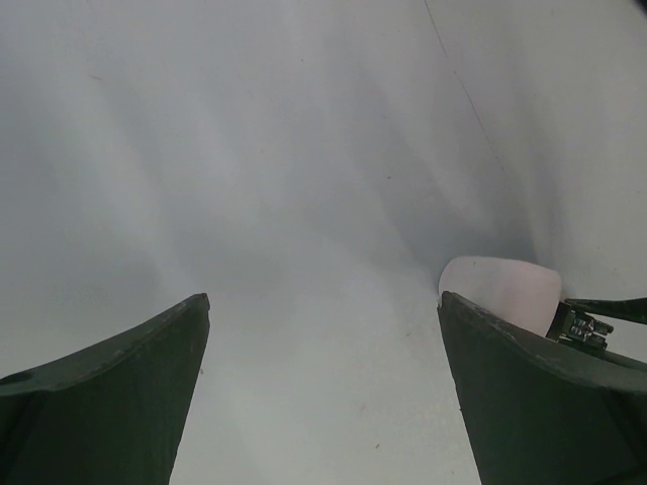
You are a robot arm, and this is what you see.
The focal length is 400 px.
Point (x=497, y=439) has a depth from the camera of 3.9 in.
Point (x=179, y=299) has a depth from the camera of 8.1 in.
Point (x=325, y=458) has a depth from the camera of 9.3 in.
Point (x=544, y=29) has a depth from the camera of 8.9 in.
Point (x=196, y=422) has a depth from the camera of 8.5 in.
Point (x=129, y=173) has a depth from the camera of 7.7 in.
